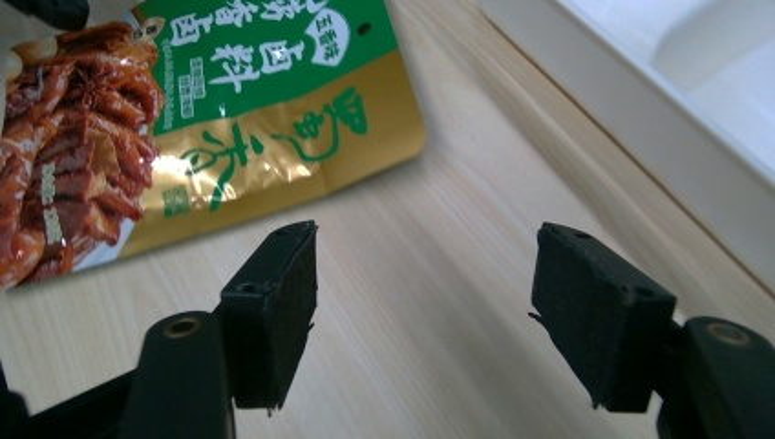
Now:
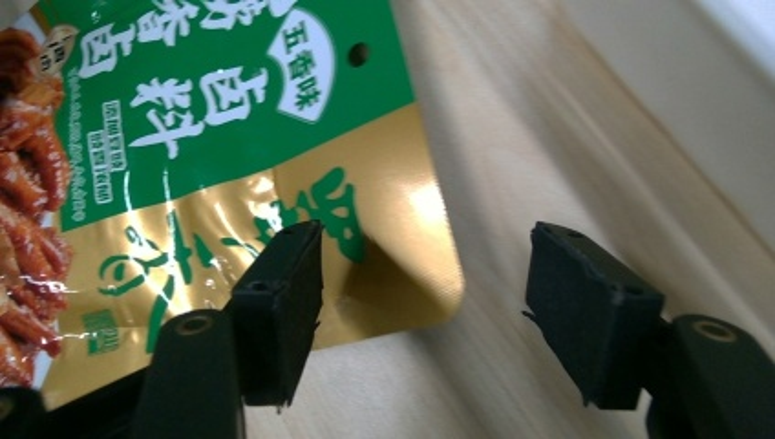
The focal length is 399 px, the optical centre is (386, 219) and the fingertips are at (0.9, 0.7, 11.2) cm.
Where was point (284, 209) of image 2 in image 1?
[314, 117]
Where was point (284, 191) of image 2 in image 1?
[314, 105]
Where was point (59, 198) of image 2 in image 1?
[154, 116]
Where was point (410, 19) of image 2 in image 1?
[393, 15]
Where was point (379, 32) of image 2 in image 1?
[376, 15]
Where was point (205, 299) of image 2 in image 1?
[255, 175]
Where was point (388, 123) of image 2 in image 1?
[382, 64]
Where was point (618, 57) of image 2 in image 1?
[511, 31]
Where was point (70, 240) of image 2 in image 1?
[159, 140]
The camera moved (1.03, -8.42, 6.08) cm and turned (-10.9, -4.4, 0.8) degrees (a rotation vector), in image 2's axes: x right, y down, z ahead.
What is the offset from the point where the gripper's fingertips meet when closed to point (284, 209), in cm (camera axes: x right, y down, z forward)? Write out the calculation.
Match in image 1: (314, 117)
Lens distortion: small
Without the rotation = (314, 117) rotated by (10.9, 4.4, -0.8) degrees = (339, 34)
Disparity in y = 34 - 209 = -175 px
Pixels from centre = 34 - 219 = -185 px
Depth = (focal length * move down - pixels from centre * move ahead) / disparity = (399 * (-8.42) - (-185) * 6.08) / (-175) = (-3359.58 - (-1124.8)) / (-175) = -2234.78 / (-175) = 12.8 cm
Right of the camera = (x - centre x) * depth / focal length = (284 - 386) * 12.8 / 399 = -3.3 cm
Down from the camera = (y - centre y) * depth / focal length = (209 - 219) * 12.8 / 399 = -0.3 cm
Offset = (right, down, depth) - fingertips = (-3.3, -0.3, 12.8) - (0.9, 0.7, 11.2) = (-4.2, -1.0, 1.6) cm
Between the fingers? no
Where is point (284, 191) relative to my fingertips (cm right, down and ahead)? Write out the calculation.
Match in image 1: (314, 105)
Lens distortion: small
Without the rotation = (314, 105) rotated by (10.9, 4.4, -0.8) degrees = (339, 20)
Disparity in y = 20 - 191 = -171 px
Pixels from centre = 20 - 219 = -199 px
Depth = (focal length * move down - pixels from centre * move ahead) / disparity = (399 * (-8.42) - (-199) * 6.08) / (-171) = (-3359.58 - (-1209.92)) / (-171) = -2149.66 / (-171) = 12.6 cm
Right of the camera = (x - centre x) * depth / focal length = (284 - 386) * 12.6 / 399 = -3.2 cm
Down from the camera = (y - centre y) * depth / focal length = (191 - 219) * 12.6 / 399 = -0.9 cm
Offset = (right, down, depth) - fingertips = (-3.2, -0.9, 12.6) - (0.9, 0.7, 11.2) = (-4.1, -1.6, 1.4) cm
Between the fingers? no
